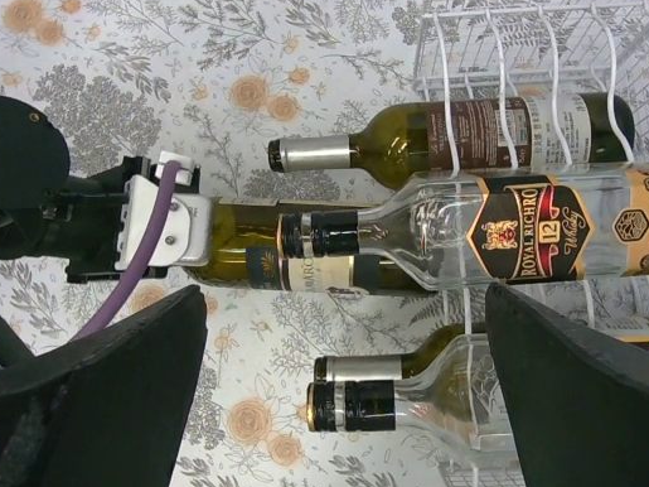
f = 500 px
**Question:** What's the depth of point (450, 435) in this frame?
Options: 701 millimeters | 273 millimeters | 437 millimeters
**Answer:** 273 millimeters

**Question:** What's the depth of point (519, 384) in this frame?
Options: 54 millimeters | 261 millimeters | 119 millimeters | 25 millimeters
**Answer:** 119 millimeters

**Question:** What's the depth of point (407, 235) in this frame?
Options: 534 millimeters | 284 millimeters | 1006 millimeters | 1894 millimeters
**Answer:** 284 millimeters

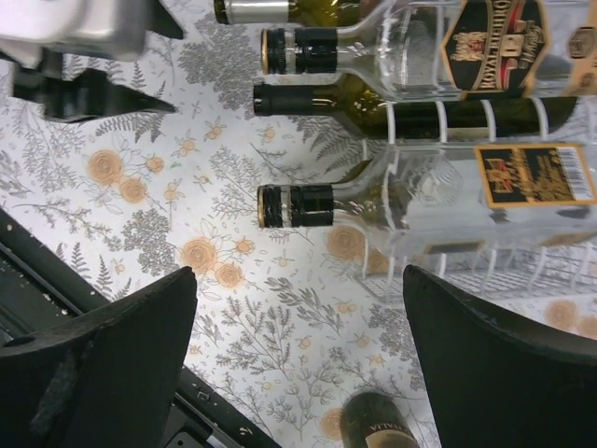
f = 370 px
**Question:** What's the depth of point (293, 288) in this frame?
Options: 430 millimeters | 921 millimeters
**Answer:** 430 millimeters

**Question:** What's the depth of point (406, 191) in this frame?
Options: 144 millimeters | 230 millimeters | 57 millimeters | 91 millimeters
**Answer:** 230 millimeters

**Question:** What's the depth of point (406, 160) in this frame?
Options: 237 millimeters | 507 millimeters
**Answer:** 237 millimeters

